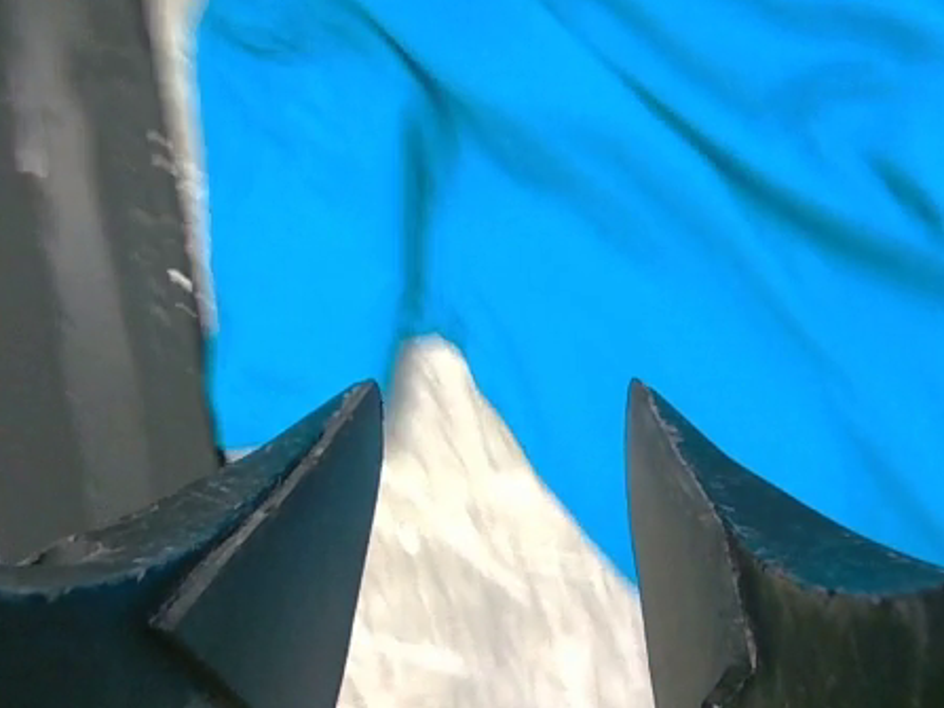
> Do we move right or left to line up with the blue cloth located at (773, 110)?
Right.
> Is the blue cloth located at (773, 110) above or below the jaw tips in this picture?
Above.
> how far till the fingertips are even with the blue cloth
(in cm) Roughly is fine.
Roughly 17 cm.
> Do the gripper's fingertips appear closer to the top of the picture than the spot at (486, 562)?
Yes.
